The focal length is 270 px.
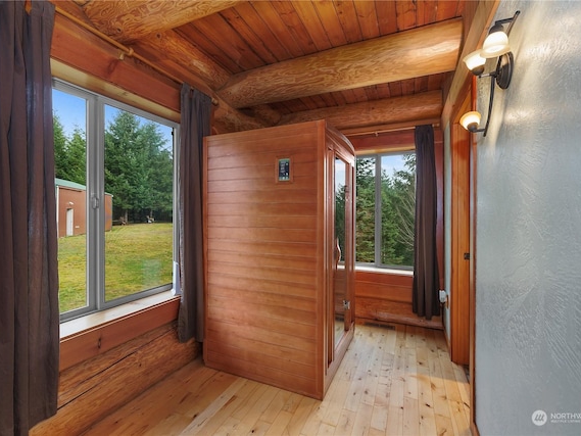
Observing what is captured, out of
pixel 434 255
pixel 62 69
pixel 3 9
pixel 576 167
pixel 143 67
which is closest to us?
pixel 576 167

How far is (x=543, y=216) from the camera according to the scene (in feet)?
2.73

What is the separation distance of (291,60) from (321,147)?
3.52 feet

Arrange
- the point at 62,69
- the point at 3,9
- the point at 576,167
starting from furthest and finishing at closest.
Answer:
1. the point at 62,69
2. the point at 3,9
3. the point at 576,167

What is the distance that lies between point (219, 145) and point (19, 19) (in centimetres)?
128

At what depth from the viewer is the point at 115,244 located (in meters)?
1.98

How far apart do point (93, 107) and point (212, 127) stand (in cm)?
101

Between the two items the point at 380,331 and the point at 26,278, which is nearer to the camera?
the point at 26,278

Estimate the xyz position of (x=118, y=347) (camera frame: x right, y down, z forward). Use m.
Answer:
(-1.19, 0.89, 1.85)

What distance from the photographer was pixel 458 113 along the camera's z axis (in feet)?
7.29

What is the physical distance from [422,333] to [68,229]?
11.4ft

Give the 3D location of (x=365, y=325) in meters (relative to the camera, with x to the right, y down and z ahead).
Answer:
(0.90, 1.31, 3.38)

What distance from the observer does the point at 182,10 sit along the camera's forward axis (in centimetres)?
154

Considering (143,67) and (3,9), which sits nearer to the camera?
(3,9)

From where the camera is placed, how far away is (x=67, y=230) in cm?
173

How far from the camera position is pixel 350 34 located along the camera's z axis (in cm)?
213

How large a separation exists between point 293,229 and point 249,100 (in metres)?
1.54

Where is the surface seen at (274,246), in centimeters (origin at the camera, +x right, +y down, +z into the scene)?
(-13, 22, 209)

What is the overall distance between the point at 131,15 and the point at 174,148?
3.33 feet

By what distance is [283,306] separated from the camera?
2.07m

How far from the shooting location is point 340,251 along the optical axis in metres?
2.41

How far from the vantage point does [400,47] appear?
2.10 meters

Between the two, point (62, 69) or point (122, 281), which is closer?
point (62, 69)
